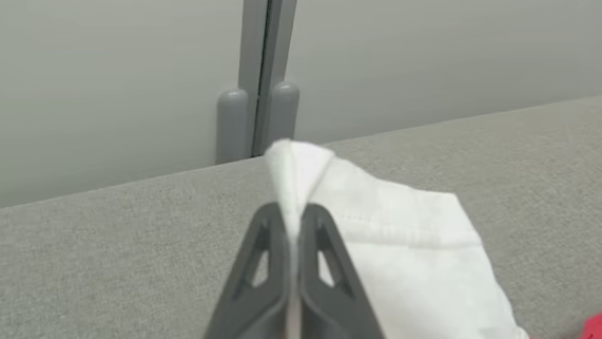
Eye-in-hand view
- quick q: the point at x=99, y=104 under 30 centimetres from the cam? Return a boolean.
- false
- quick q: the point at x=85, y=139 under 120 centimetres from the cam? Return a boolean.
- true
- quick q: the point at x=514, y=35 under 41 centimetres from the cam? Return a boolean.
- false
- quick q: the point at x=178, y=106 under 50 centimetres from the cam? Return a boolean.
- false
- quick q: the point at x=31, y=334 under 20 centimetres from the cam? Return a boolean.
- false
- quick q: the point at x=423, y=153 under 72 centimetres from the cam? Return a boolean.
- true
